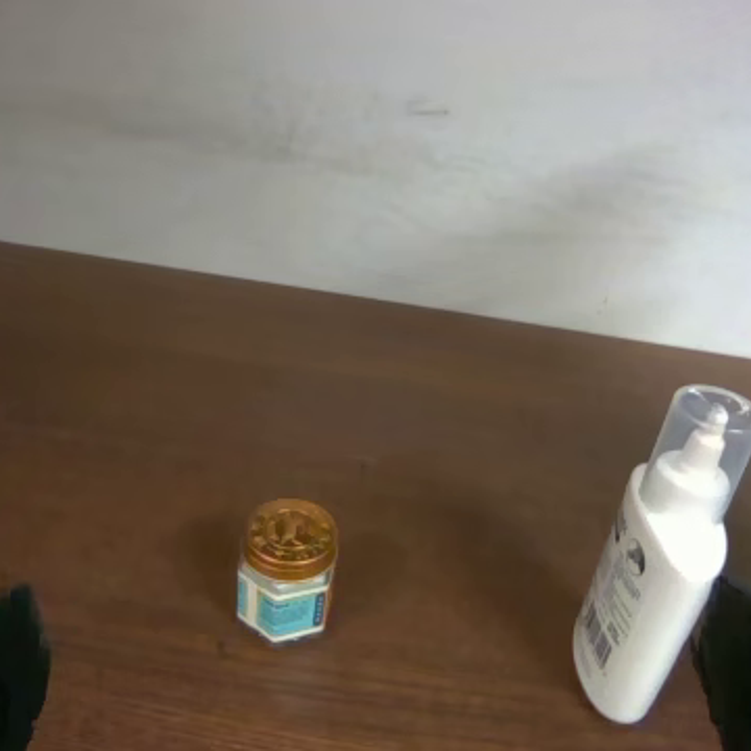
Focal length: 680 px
The correct sideways move for the gripper to avoid the small gold-lidded jar is to the right.
The position of the small gold-lidded jar at (x=286, y=564), relative to the bottle at (x=662, y=560) in the camera's left/right, up/down and forward/back directions, is 0.13 m left, 0.01 m down and 0.04 m forward.
